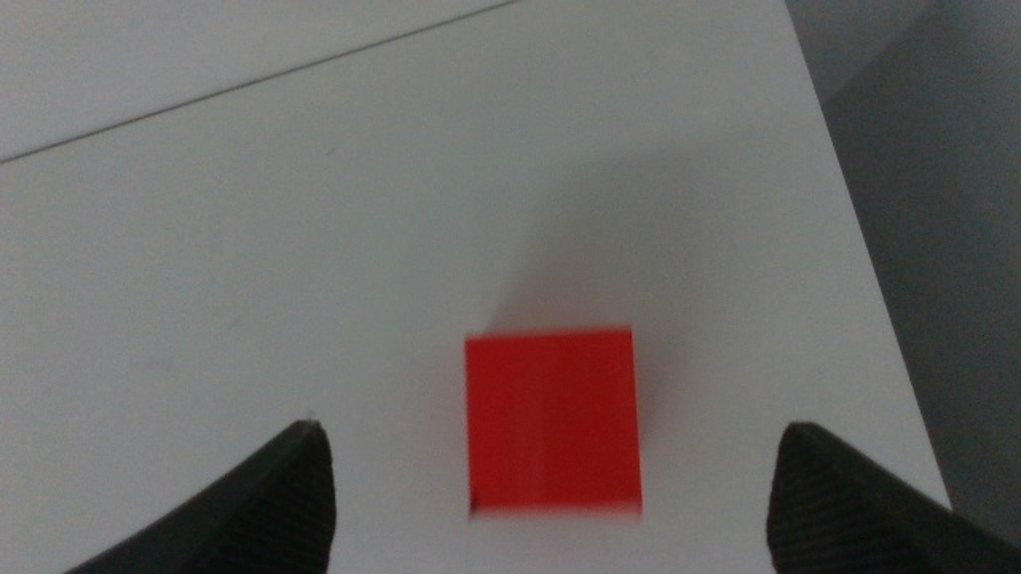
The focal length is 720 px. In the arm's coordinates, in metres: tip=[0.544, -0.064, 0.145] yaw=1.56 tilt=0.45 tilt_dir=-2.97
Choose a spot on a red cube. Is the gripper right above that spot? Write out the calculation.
Red cube: pixel (551, 380)
Spot straight below the gripper: (561, 420)
Offset right in the picture: about -0.003 m
Offset up in the picture: about 0.011 m
Picture right, in the arm's axes = (cos(yaw), sin(yaw)) = (cos(1.56), sin(1.56)) = (0.011, 1.000)
Picture up, in the arm's axes = (-sin(yaw), cos(yaw)) = (-1.000, 0.011)
Move = offset right * picture right + offset up * picture up = -0.003 * (0.011, 1.000) + 0.011 * (-1.000, 0.011) = (-0.011, -0.003) m
New position = tip + move = (0.544, -0.064) + (-0.011, -0.003) = (0.533, -0.067) m
Length of the move = sqrt((-0.011)^2 + (-0.003)^2) = 0.011 m
Lined up (within 0.02 m)? 0.011 < 0.02, so yes
